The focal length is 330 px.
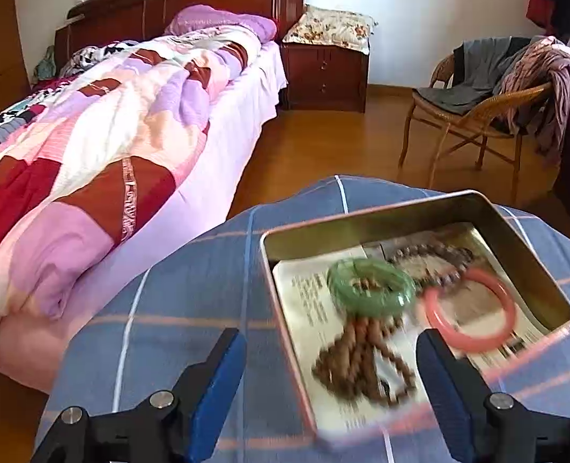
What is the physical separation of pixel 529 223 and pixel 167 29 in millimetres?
2132

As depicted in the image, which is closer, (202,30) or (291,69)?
(202,30)

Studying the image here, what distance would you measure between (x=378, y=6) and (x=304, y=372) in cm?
234.0

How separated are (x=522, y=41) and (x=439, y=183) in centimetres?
77.1

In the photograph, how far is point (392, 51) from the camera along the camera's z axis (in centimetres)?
198.9

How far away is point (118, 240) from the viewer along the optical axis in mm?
486

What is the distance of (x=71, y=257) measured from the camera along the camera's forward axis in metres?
0.415

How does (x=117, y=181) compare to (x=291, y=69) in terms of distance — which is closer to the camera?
(x=117, y=181)

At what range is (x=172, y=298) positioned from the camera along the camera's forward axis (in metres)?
0.251

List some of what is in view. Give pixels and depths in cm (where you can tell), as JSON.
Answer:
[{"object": "dark nightstand", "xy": [326, 77], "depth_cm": 187.2}, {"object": "wicker chair", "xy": [476, 115], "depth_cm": 88.2}, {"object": "lilac pillow", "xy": [219, 21], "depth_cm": 155.9}, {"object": "green bangle", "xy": [371, 288]}, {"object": "open tin", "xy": [508, 227], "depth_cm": 22.6}]

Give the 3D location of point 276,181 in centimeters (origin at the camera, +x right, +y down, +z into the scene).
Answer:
(-4.1, -22.6, 147.6)

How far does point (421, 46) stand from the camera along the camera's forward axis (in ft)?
6.304

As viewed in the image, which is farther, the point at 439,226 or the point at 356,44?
the point at 356,44

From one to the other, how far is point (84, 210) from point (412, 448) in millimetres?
522

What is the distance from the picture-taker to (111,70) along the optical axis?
1.097 m

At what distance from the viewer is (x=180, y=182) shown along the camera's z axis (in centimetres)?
65.9

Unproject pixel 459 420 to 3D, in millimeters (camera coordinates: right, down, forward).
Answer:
(43, 48, 65)

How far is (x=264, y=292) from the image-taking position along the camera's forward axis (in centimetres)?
25.7
